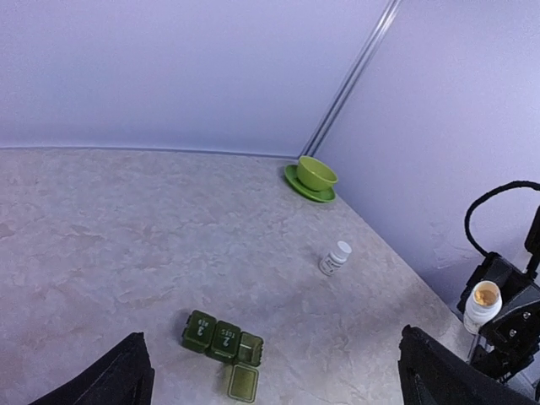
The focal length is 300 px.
How far off is the spot at (187, 305) from whoever took this picture? Answer: Close to 335 mm.
Give me the depth of the spot at (176, 331). Answer: That's 299 mm.
Which sits further from the lens, the spot at (213, 222) or the spot at (495, 123)? Answer: The spot at (495, 123) is farther.
How far away does the spot at (72, 57) sit from the point where this was shot? Answer: Depth: 376 mm.
Tell which is farther away: the spot at (311, 215) or the spot at (329, 373). Answer: The farther one is the spot at (311, 215).
